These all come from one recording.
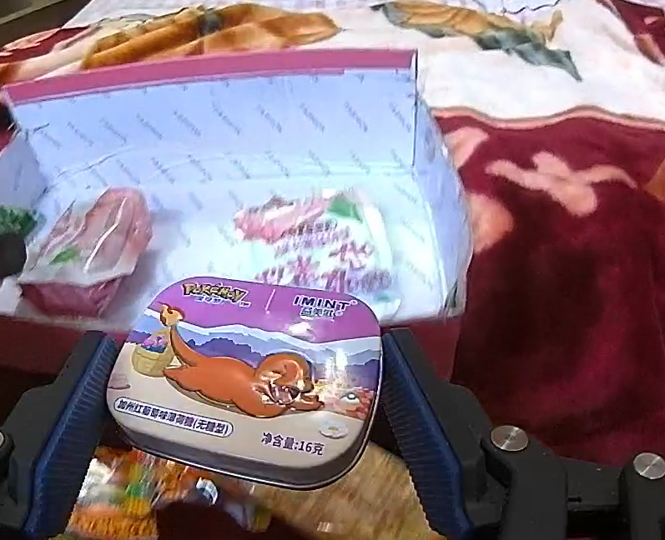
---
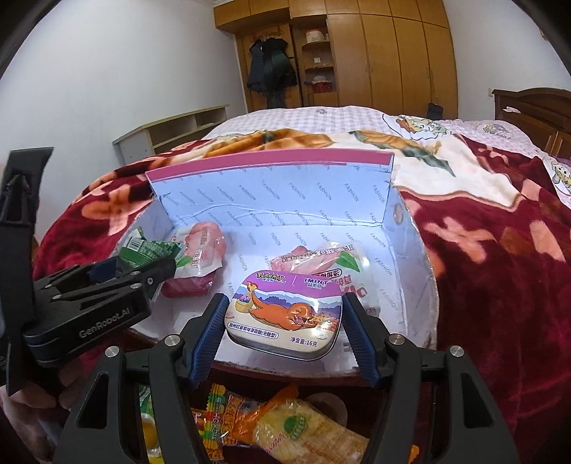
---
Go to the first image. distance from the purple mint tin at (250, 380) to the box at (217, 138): 24.1 centimetres
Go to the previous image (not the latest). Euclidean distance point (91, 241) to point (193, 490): 13.4 centimetres
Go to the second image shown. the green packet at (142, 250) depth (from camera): 15.4 centimetres
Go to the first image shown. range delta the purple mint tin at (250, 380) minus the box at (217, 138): -20.9 centimetres
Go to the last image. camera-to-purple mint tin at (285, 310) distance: 10.3 centimetres
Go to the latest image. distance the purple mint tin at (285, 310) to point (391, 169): 14.9 centimetres
